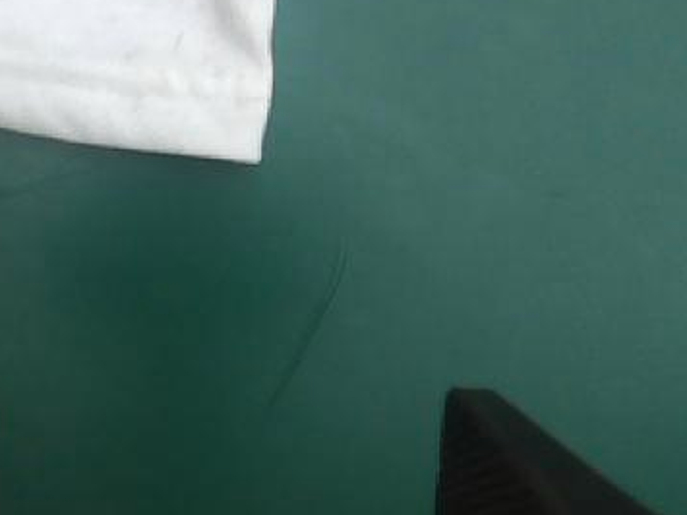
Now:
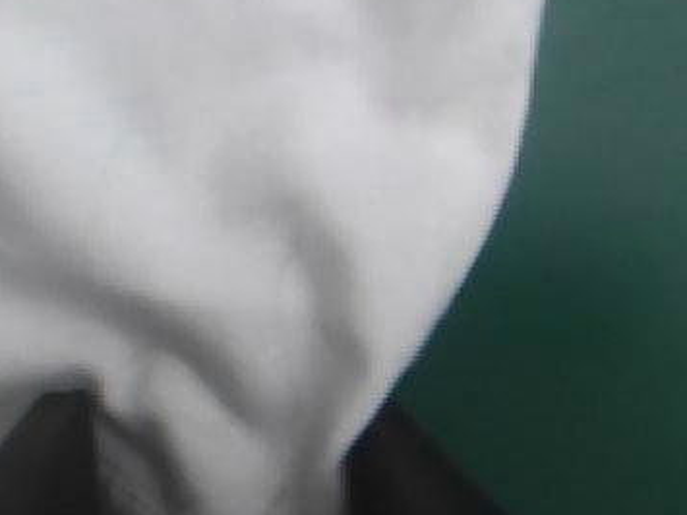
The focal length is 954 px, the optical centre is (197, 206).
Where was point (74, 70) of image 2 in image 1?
out of view
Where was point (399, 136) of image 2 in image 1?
out of view
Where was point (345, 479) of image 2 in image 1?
on the gripper
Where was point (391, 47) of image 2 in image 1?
out of view
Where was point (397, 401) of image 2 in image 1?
on the gripper
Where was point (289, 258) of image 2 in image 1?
out of view
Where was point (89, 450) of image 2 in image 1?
on the gripper
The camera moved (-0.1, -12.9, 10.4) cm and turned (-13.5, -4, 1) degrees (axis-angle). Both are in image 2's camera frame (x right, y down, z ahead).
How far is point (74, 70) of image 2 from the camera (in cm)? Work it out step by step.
In image 1: out of view, so can't triangulate
Depth ≈ 9.8 cm
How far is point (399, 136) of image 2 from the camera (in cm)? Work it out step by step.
In image 1: out of view, so can't triangulate
Depth ≈ 10.0 cm
